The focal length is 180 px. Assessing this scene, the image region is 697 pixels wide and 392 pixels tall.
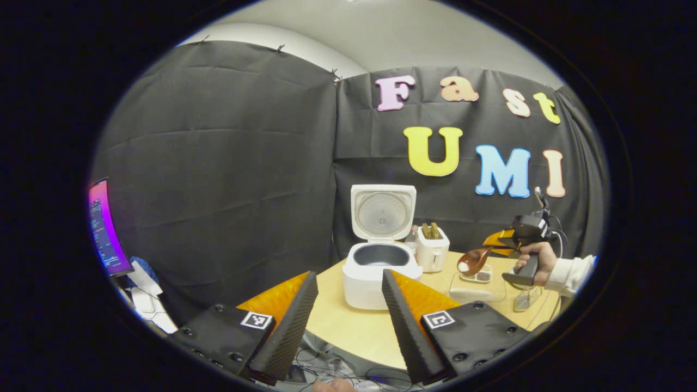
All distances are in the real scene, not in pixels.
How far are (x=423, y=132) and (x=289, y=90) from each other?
893mm

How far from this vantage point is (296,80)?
886 mm

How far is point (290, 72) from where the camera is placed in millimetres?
823

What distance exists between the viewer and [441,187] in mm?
921

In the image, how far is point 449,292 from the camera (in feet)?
1.660

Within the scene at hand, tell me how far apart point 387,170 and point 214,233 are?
1.067m

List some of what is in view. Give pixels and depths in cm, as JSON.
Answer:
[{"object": "table", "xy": [348, 326], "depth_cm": 40.0}]

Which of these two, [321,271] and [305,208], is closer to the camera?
[305,208]

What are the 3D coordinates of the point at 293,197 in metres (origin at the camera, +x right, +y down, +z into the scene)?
(-0.337, -0.007, 1.013)

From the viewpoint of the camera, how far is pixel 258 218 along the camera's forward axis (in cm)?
82.5

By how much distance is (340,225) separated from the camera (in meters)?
1.350

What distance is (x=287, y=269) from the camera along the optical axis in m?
0.997

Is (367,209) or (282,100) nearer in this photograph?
(367,209)

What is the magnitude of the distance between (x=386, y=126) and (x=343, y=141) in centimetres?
35.8

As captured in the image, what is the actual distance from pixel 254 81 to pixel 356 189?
34.96 inches

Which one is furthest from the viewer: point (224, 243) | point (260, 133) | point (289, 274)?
point (289, 274)

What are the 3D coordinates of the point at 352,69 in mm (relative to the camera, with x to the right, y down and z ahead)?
(53, -2127, 1871)

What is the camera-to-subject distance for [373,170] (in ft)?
3.734
